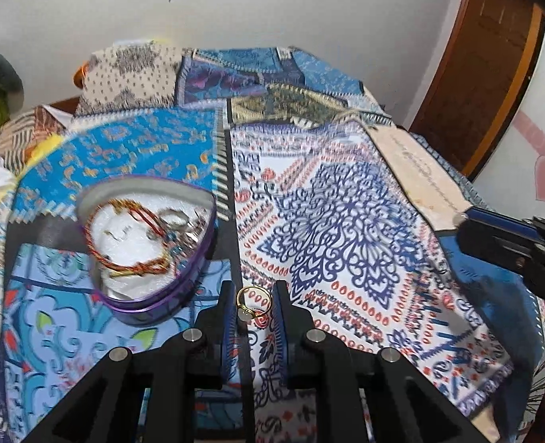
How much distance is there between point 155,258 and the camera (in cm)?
13.2

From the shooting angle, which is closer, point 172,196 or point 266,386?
point 266,386

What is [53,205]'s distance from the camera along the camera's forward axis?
5.56 inches

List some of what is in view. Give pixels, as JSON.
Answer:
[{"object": "gold ring", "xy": [252, 303]}]

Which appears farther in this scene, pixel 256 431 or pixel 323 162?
pixel 323 162

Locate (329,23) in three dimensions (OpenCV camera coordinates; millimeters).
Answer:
(375, -1208, 1100)

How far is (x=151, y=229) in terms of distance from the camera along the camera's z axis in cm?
14.3

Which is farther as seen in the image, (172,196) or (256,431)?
(172,196)

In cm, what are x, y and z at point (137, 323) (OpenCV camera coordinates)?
(-8.0, 6.1, 12.1)

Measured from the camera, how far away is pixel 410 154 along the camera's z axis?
321 millimetres

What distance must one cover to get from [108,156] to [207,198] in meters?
0.127

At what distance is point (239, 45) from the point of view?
1117 mm

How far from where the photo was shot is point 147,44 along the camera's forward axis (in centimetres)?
41.0

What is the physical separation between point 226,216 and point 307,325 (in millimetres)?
125

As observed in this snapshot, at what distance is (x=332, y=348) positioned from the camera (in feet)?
0.234

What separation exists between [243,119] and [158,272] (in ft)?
0.904

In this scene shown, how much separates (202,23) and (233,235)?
1.344 m

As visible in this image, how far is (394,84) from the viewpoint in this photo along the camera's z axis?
158.3 cm
